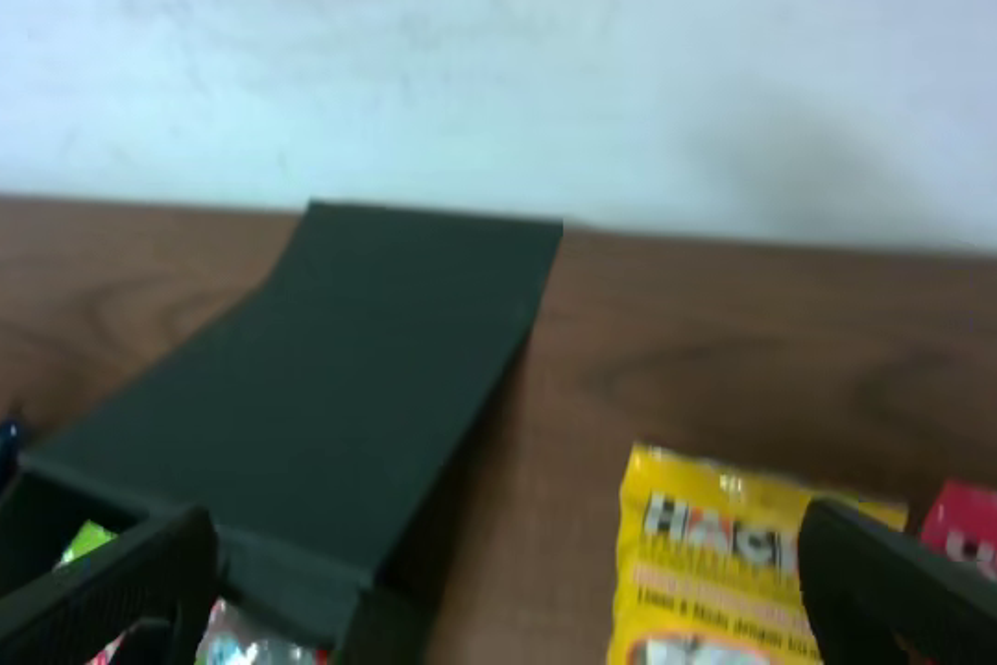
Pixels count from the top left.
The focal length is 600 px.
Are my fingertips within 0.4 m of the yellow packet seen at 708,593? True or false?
true
